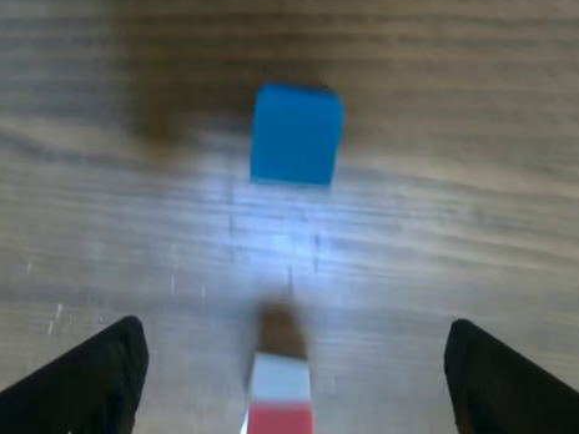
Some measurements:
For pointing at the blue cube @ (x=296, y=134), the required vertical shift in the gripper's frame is up.
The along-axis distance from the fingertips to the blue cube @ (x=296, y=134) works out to 0.05 metres.
